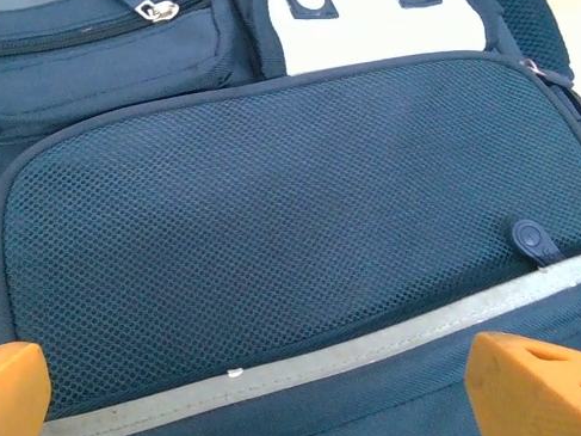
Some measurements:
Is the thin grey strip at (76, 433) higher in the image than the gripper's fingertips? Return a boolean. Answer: false
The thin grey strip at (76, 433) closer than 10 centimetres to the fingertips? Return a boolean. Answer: true
